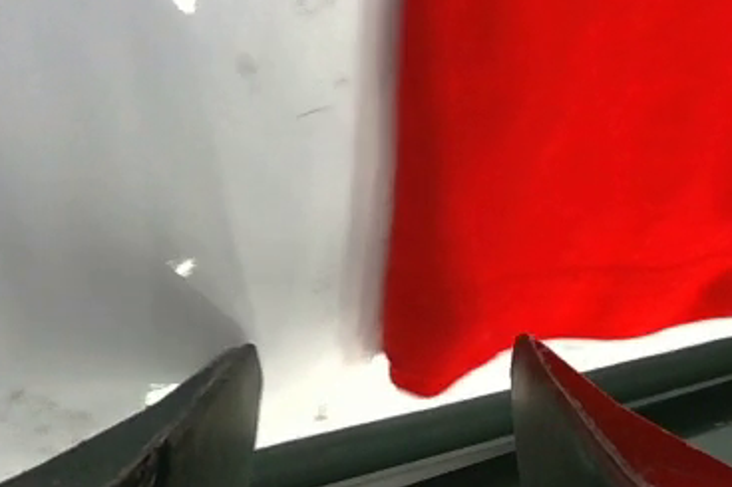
Distance from the claw tips to the red t-shirt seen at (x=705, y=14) is estimated at 4.0 inches.
